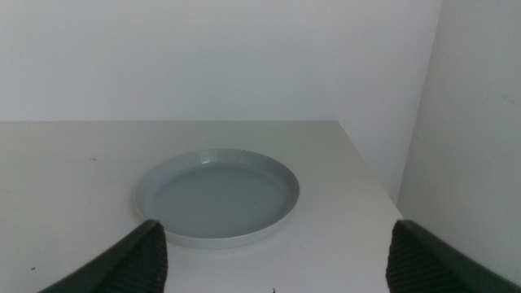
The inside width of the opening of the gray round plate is 18 centimetres.
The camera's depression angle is 26°.
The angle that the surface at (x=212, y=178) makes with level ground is 0°.
